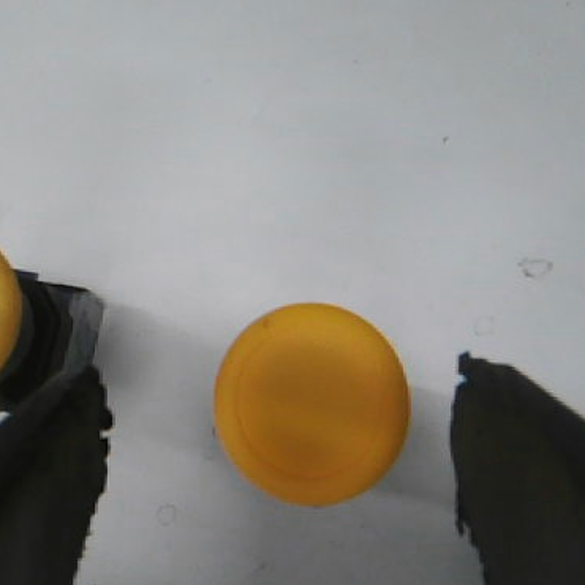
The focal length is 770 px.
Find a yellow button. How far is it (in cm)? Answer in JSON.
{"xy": [310, 402], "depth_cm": 15.0}
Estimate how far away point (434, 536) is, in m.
0.213
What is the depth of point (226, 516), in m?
0.217
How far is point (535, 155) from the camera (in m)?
0.239
